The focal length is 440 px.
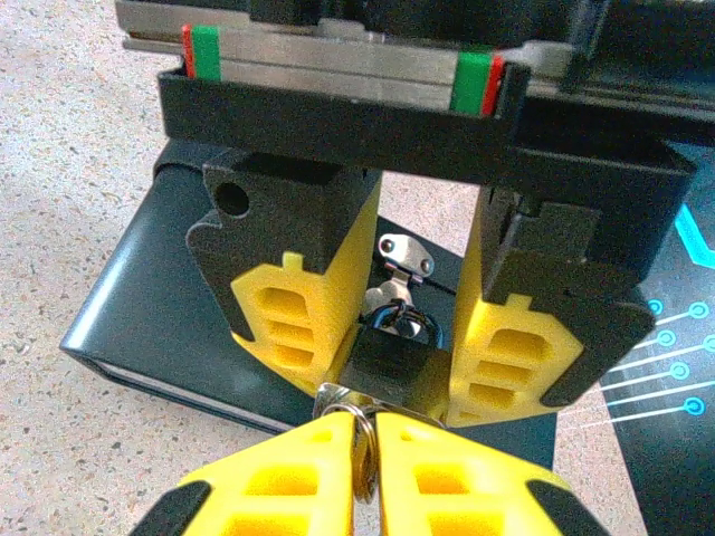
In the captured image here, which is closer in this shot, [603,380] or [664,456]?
[664,456]

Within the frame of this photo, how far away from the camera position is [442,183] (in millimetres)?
514

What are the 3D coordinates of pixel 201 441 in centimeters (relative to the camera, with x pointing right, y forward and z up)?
(-8.9, 24.6, -9.6)

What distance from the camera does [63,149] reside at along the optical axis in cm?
27.2

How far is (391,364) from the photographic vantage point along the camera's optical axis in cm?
10.9

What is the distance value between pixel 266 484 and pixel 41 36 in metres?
0.362

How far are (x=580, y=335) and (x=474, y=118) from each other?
4.2cm

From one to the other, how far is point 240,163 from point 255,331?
4.3cm

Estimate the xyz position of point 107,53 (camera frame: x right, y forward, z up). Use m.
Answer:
(-0.187, 0.322, 0.163)

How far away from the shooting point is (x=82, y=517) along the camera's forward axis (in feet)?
0.666

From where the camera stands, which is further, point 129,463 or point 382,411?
point 129,463

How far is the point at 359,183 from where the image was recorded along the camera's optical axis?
0.282 feet

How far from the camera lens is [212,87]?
56mm

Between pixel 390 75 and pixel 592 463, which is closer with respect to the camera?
pixel 390 75

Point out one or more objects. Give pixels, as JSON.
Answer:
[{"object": "key", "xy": [355, 417]}, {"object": "dark blue tin box", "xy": [146, 314]}]

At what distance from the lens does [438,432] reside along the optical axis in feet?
0.257

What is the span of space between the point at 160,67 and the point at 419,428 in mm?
367

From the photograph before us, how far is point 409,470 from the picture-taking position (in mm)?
66
